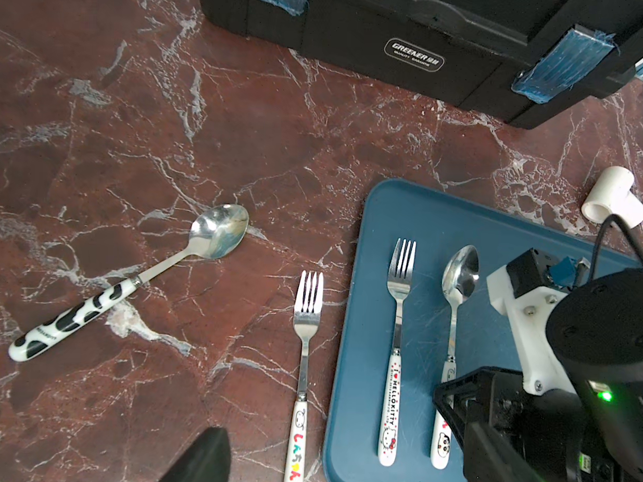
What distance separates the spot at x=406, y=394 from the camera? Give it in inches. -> around 12 in
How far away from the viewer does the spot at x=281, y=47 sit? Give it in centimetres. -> around 36 cm
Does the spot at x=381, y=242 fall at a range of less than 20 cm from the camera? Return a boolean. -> false
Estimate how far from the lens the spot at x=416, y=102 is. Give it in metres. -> around 0.39 m
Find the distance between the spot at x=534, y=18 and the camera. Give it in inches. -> around 11 in
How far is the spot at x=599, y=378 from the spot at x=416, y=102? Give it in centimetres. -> around 33 cm
